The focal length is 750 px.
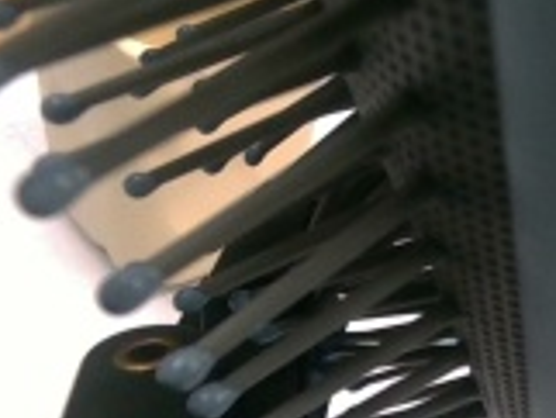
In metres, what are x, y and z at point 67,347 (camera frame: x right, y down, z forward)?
(-0.074, 0.050, 0.285)

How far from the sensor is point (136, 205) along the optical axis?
0.28 metres

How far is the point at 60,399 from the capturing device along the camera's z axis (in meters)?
0.27

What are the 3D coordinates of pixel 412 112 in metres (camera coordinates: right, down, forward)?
(0.011, -0.008, 0.060)

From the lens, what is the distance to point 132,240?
29.0 centimetres

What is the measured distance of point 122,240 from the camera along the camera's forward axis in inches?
11.60

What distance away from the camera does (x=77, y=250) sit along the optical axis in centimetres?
32.1

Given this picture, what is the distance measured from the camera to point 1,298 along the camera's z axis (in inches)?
11.79

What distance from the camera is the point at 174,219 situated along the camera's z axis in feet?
0.89

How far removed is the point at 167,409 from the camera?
0.07 m

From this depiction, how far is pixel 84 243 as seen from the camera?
32.5cm
